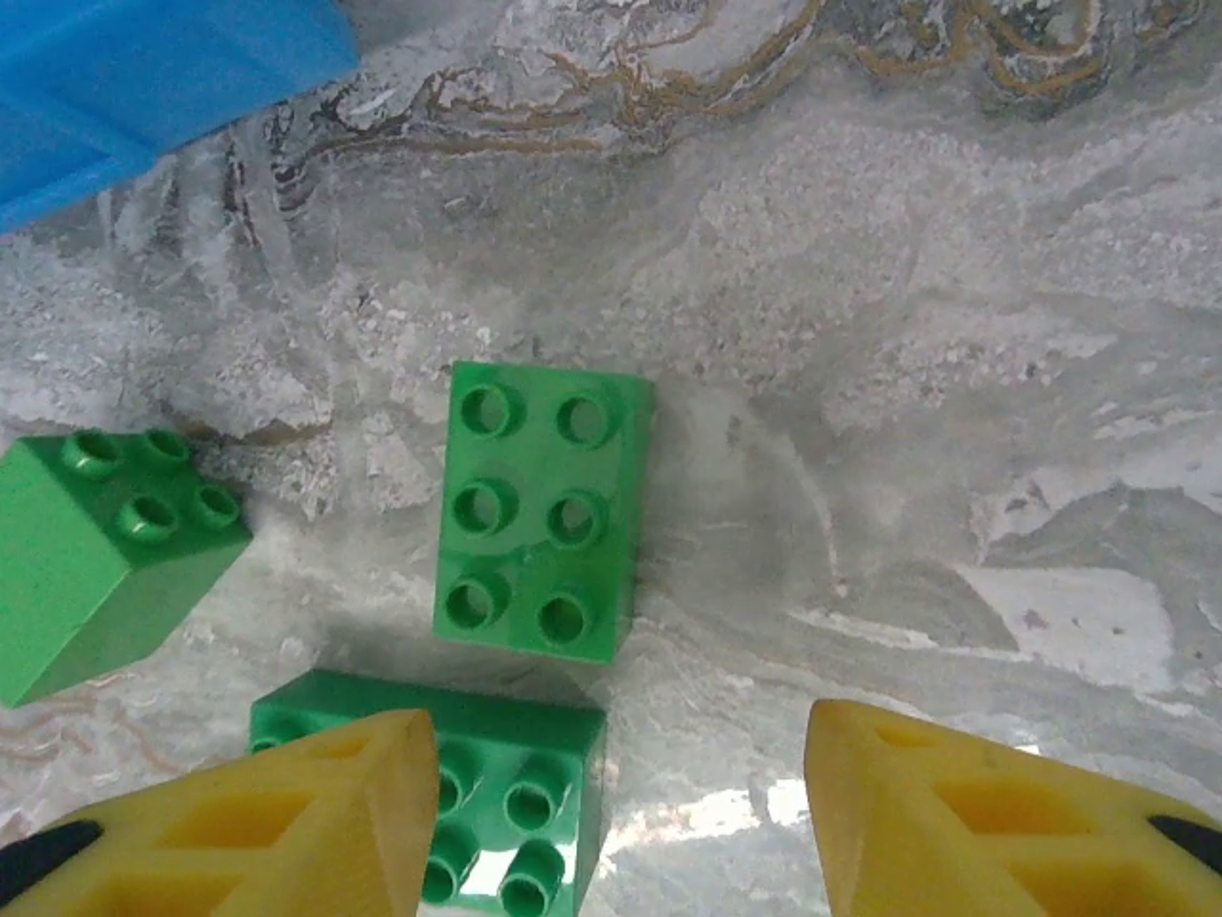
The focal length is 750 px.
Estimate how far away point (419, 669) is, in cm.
15.0
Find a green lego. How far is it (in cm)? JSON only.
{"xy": [117, 535], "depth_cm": 12.7}
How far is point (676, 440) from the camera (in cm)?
13.7
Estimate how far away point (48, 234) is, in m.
0.161
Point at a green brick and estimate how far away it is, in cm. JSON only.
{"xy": [548, 444], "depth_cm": 12.2}
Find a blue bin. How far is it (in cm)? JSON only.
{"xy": [107, 81], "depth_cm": 10.7}
